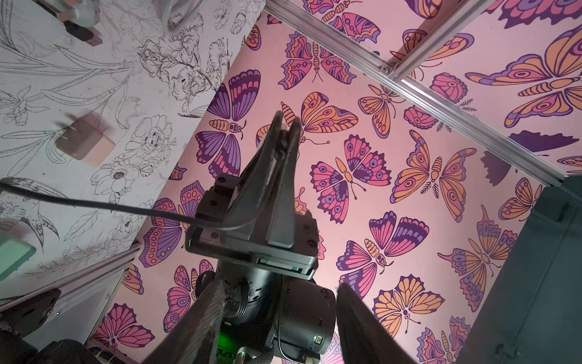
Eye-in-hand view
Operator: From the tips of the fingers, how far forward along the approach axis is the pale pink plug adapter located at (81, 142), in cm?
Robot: Only counting the approach direction, the pale pink plug adapter located at (81, 142) is forward of the fingertip plane by 17.7 centimetres.
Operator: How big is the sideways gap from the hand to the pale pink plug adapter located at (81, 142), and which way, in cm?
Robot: The left-right offset of the pale pink plug adapter located at (81, 142) with respect to the end effector is 24.1 centimetres to the left.
